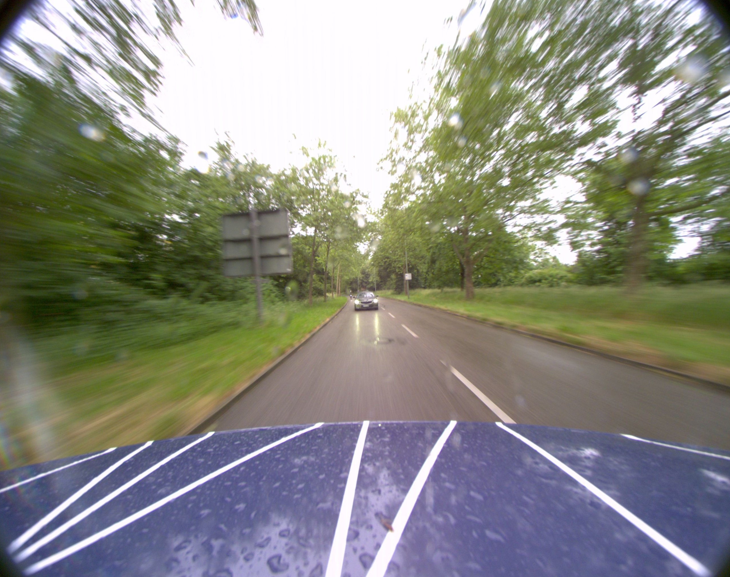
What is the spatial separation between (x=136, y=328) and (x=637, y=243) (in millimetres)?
16919

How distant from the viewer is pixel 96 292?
749 cm

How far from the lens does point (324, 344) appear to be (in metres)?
8.26

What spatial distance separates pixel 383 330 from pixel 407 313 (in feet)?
24.2

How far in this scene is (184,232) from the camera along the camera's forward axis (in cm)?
1307

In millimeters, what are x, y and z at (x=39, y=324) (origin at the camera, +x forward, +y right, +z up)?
(6366, -7941, -879)

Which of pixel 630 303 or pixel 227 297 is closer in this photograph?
pixel 630 303

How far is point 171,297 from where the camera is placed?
1120 centimetres

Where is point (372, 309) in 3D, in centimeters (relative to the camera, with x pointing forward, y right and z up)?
(1975, 56, -159)

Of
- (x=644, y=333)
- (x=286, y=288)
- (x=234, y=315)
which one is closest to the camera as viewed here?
(x=644, y=333)

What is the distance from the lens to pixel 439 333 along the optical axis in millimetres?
9529

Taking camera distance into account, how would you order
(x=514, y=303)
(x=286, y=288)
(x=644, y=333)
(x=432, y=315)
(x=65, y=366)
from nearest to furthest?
(x=65, y=366)
(x=644, y=333)
(x=514, y=303)
(x=432, y=315)
(x=286, y=288)

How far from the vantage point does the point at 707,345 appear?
536 centimetres

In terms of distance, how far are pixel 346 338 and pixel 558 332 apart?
6480 millimetres

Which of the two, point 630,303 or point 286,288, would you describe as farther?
point 286,288

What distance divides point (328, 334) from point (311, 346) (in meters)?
1.90

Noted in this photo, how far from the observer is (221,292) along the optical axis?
13.5 meters

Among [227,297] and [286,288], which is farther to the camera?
[286,288]

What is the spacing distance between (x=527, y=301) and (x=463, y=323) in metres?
4.51

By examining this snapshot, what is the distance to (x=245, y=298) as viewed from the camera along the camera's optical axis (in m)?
14.3

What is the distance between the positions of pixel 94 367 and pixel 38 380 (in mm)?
1075

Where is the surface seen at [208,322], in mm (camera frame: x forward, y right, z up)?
(8796, -5317, -1153)

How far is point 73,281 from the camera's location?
22.7 feet
